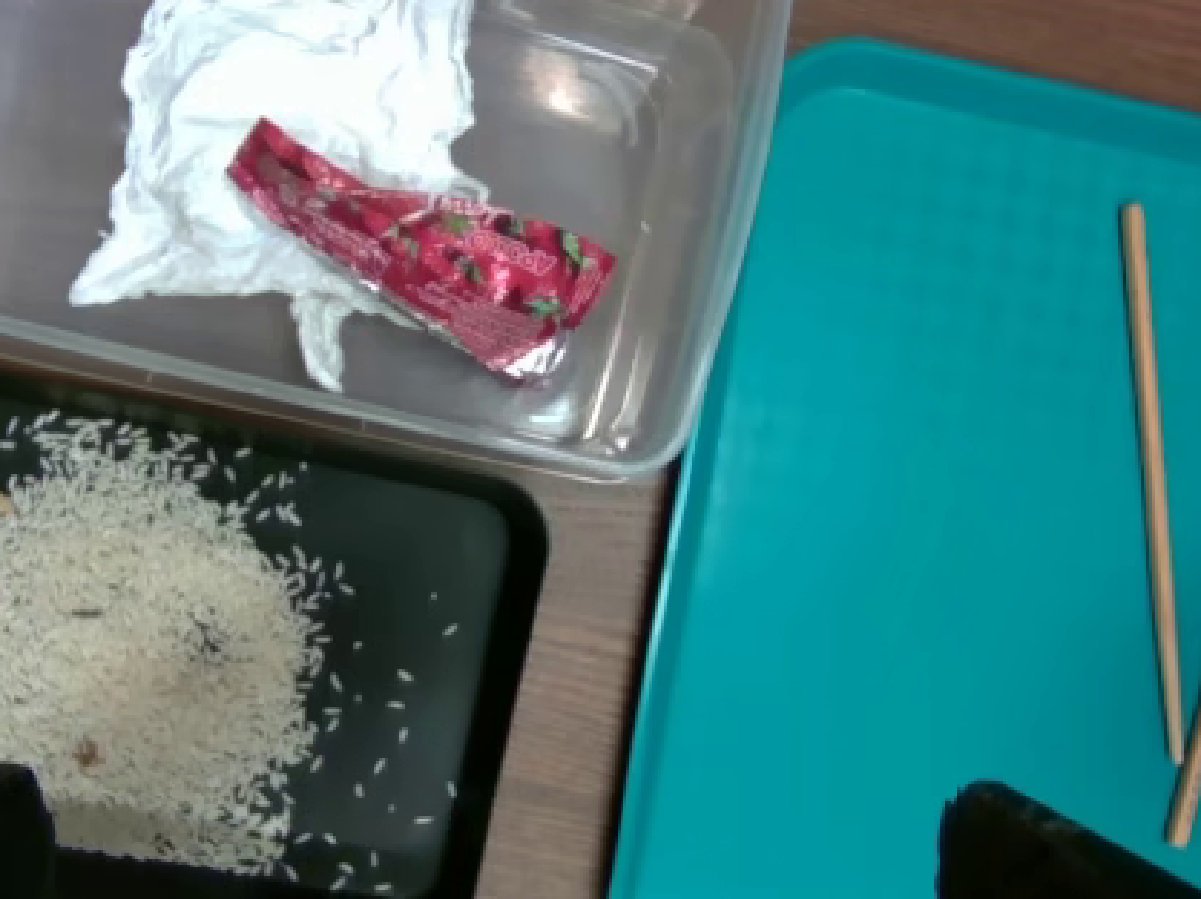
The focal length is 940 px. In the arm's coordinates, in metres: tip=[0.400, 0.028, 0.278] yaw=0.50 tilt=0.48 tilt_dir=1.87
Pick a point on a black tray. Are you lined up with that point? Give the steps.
Black tray: at (435, 532)
Where the gripper would land: (423, 581)
Gap right in the image ≈ 0.005 m
Gap up in the image ≈ 0.020 m
Image right, in the arm's axes = (cos(yaw), sin(yaw)) = (cos(0.50), sin(0.50)) = (0.878, 0.479)
Image up, in the arm's axes = (-sin(yaw), cos(yaw)) = (-0.479, 0.878)
Move = gap right × image right + gap up × image up = 0.005 × (0.878, 0.479) + 0.020 × (-0.479, 0.878) = (-0.005, 0.020) m
New position = tip + move = (0.400, 0.028) + (-0.005, 0.020) = (0.395, 0.048) m
Length of the move = √((-0.005)² + 0.020²) = 0.021 m
Lined up (within 0.02 m)? 0.021 ≥ 0.02, so no
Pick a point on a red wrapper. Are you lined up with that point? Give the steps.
Red wrapper: at (501, 280)
Where the gripper would land: (423, 581)
Gap right in the image ≈ 0.026 m
Gap up in the image ≈ 0.112 m
Image right, in the arm's axes = (cos(yaw), sin(yaw)) = (cos(0.50), sin(0.50)) = (0.878, 0.479)
Image up, in the arm's axes = (-sin(yaw), cos(yaw)) = (-0.479, 0.878)
Move = gap right × image right + gap up × image up = 0.026 × (0.878, 0.479) + 0.112 × (-0.479, 0.878) = (-0.031, 0.111) m
New position = tip + move = (0.400, 0.028) + (-0.031, 0.111) = (0.369, 0.139) m
Length of the move = √((-0.031)² + 0.111²) = 0.115 m
Lined up (within 0.02 m)? 0.115 ≥ 0.02, so no
